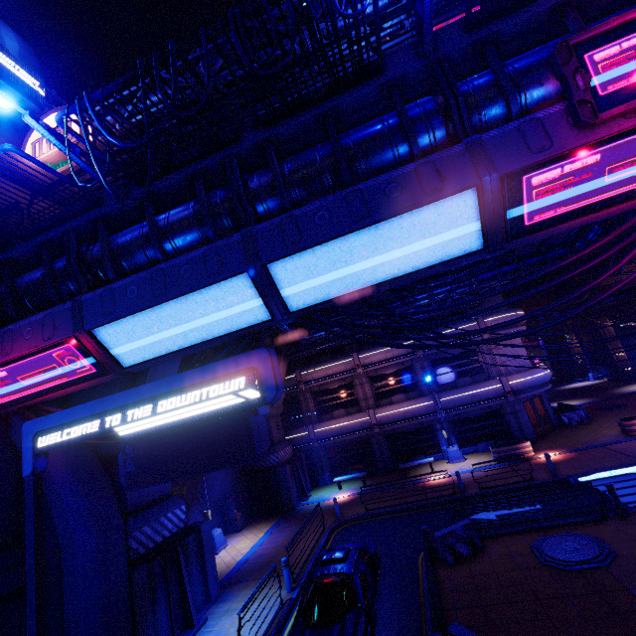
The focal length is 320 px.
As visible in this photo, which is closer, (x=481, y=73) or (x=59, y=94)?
(x=481, y=73)

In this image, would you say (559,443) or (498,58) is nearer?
(498,58)

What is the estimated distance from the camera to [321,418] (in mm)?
26625

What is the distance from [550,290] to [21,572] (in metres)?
39.0

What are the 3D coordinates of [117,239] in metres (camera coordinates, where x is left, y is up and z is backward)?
(5.36, 2.09, -8.52)

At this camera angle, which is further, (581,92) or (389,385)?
(389,385)

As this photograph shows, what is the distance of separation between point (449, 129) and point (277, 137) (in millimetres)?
3826

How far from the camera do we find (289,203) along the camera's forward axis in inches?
297

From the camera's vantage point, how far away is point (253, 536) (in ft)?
59.8

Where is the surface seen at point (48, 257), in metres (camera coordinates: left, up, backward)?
(7.52, 1.68, -8.87)

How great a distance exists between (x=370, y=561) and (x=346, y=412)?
16045mm

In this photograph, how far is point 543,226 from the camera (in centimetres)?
658

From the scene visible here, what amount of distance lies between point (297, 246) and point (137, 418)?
14.6ft

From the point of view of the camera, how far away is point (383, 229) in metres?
6.65

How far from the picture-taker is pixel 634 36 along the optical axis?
5395mm

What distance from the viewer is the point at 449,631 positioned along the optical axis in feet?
22.6

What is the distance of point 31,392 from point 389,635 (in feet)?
40.1

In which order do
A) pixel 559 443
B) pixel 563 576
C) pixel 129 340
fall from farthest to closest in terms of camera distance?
pixel 559 443 → pixel 563 576 → pixel 129 340

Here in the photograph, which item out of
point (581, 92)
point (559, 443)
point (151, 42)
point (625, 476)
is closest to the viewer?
point (581, 92)

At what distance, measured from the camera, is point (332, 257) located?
700 cm

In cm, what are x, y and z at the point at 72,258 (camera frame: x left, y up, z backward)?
(653, 157, -844)

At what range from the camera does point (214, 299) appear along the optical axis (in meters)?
7.60

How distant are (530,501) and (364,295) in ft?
44.8
